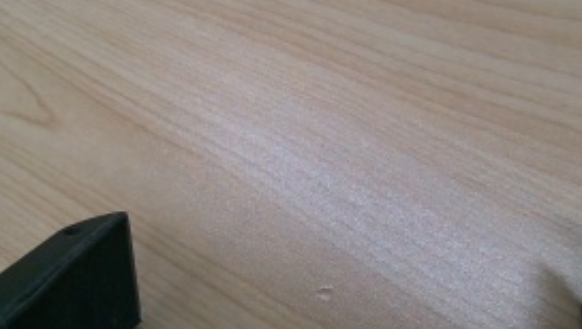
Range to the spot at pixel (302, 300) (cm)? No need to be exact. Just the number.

10

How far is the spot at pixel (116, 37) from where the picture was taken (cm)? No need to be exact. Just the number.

14

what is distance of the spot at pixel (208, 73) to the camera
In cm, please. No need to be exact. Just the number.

13

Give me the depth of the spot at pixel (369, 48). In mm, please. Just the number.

134

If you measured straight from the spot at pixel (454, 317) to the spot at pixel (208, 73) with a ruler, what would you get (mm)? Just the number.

91

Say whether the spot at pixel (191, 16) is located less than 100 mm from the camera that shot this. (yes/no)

No

